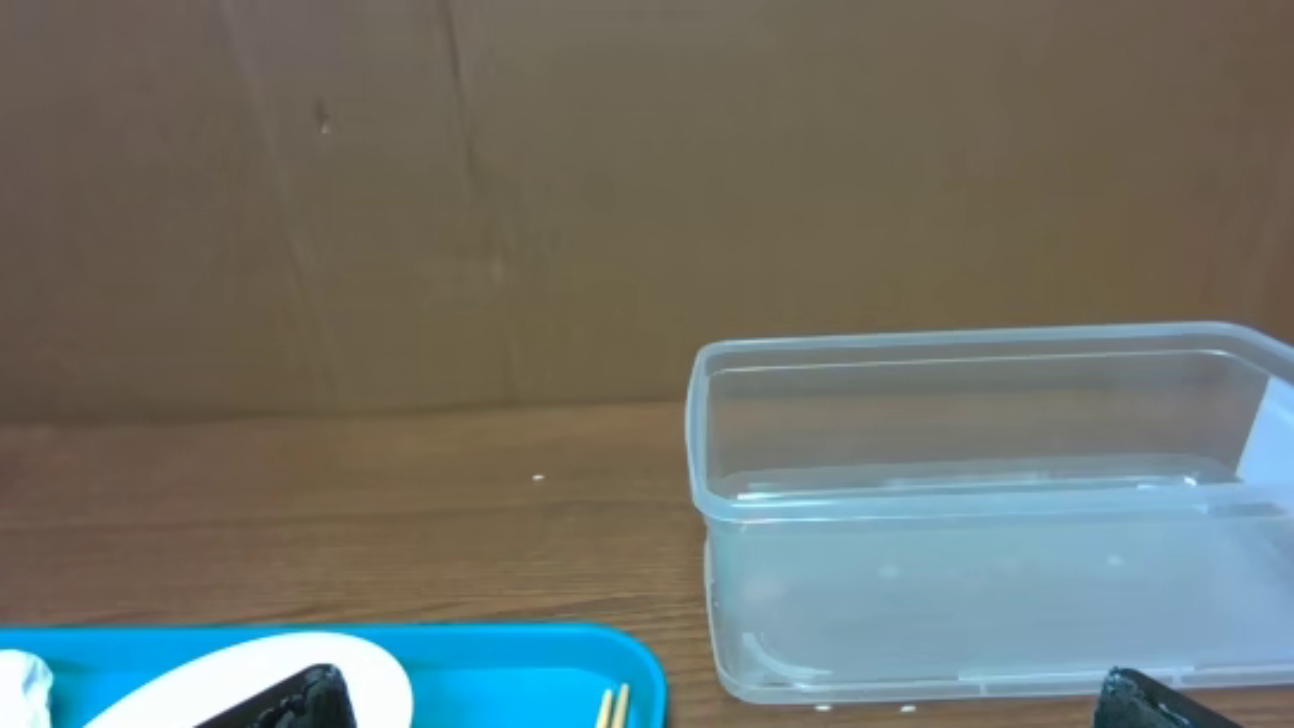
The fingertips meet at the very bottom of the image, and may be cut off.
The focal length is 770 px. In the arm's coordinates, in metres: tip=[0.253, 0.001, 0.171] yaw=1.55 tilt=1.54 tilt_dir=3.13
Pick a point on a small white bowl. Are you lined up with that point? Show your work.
Small white bowl: pixel (227, 676)
Spot straight below the gripper: below the image
Gap right in the image ≈ -0.198 m
Gap up in the image ≈ 0.150 m
Image right, in the arm's axes = (cos(yaw), sin(yaw)) = (cos(1.55), sin(1.55)) = (0.021, 1.000)
Image up, in the arm's axes = (-sin(yaw), cos(yaw)) = (-1.000, 0.021)
Move = gap right × image right + gap up × image up = -0.198 × (0.021, 1.000) + 0.150 × (-1.000, 0.021) = (-0.154, -0.195) m
Goal = tip + move = (0.253, 0.001) + (-0.154, -0.195) = (0.099, -0.194) m
Length of the move = √((-0.154)² + (-0.195)²) = 0.248 m
Lined up (within 0.02 m)? 0.248 ≥ 0.02, so no
